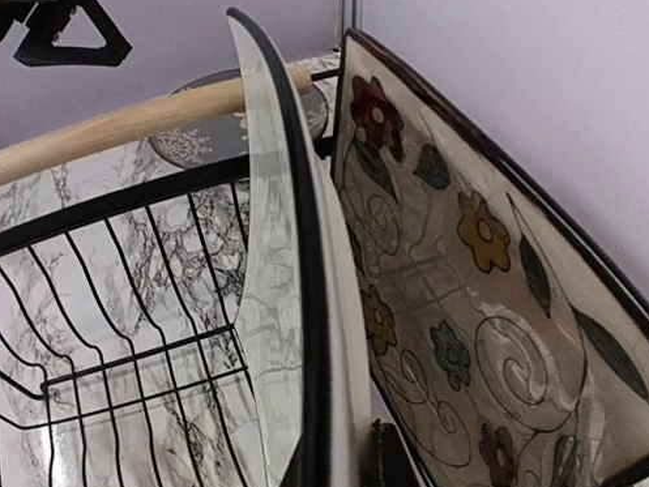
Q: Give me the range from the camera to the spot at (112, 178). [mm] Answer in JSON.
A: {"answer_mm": 479}
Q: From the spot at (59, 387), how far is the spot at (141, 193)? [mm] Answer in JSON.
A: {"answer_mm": 201}
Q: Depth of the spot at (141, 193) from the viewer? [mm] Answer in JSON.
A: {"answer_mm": 241}
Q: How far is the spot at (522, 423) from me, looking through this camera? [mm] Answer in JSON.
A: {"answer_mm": 157}
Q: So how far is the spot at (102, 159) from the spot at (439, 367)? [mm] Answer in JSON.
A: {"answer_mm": 465}
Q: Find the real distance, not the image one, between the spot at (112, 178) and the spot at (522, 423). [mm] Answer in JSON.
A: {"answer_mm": 479}
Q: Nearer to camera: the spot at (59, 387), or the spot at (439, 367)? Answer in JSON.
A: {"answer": "spot at (439, 367)"}
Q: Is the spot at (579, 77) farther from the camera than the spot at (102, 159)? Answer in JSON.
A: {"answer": false}
